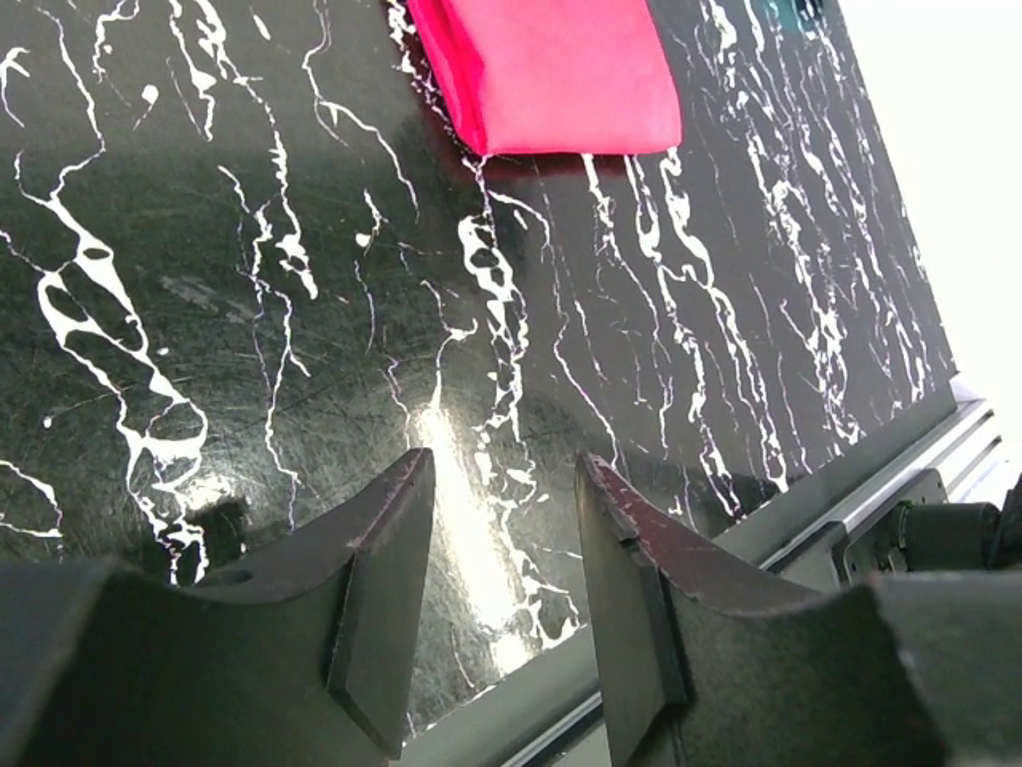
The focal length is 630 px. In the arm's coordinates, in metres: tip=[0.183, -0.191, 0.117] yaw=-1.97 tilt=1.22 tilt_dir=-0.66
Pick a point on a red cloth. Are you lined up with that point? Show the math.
Red cloth: at (540, 75)
Spot straight below the gripper: (336, 502)
Gap right in the image ≈ 0.070 m
Gap up in the image ≈ 0.205 m
Image right, in the arm's axes = (cos(yaw), sin(yaw)) = (cos(-1.97), sin(-1.97)) = (-0.389, -0.921)
Image up, in the arm's axes = (-sin(yaw), cos(yaw)) = (0.921, -0.389)
Move = gap right × image right + gap up × image up = 0.070 × (-0.389, -0.921) + 0.205 × (0.921, -0.389) = (0.162, -0.144) m
New position = tip + move = (0.183, -0.191) + (0.162, -0.144) = (0.345, -0.335) m
Length of the move = √(0.162² + (-0.144)²) = 0.217 m
Lined up (within 0.02 m)? 0.217 ≥ 0.02, so no
